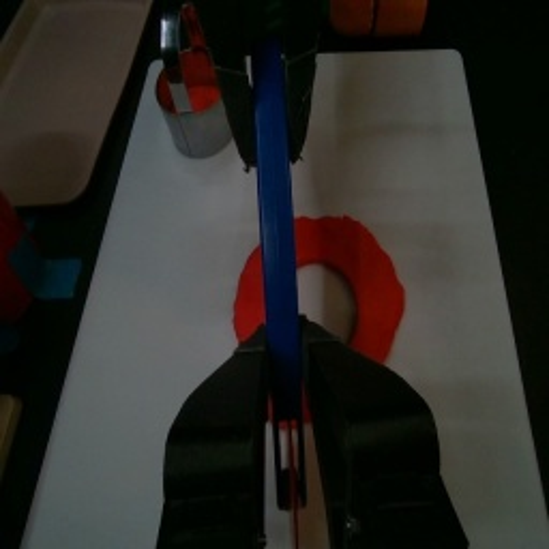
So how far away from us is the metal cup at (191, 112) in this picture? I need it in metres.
0.233
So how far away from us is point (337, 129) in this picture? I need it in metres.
0.259
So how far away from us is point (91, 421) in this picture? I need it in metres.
0.203
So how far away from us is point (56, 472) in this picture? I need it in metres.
0.195
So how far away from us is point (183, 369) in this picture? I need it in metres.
0.208
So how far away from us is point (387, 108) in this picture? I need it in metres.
0.262
